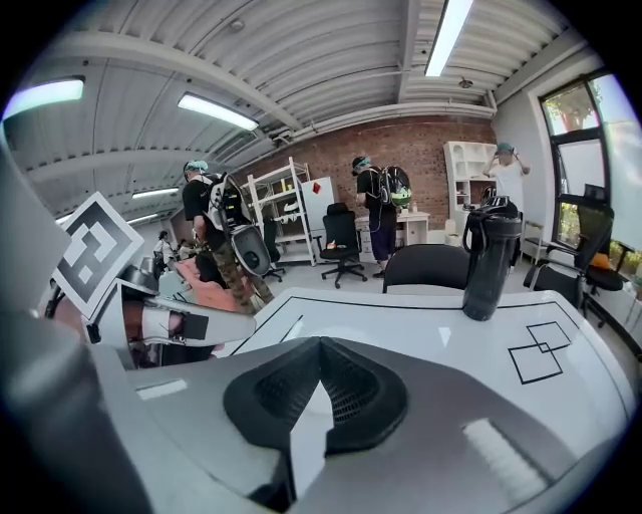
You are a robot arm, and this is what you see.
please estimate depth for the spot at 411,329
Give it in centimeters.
around 23 cm
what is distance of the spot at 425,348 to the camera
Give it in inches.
around 7 in
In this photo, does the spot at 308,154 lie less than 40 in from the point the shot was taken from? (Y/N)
N
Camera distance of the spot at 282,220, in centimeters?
around 268 cm
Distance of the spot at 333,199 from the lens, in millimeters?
around 2306 mm
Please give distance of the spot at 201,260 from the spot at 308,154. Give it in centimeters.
around 269 cm
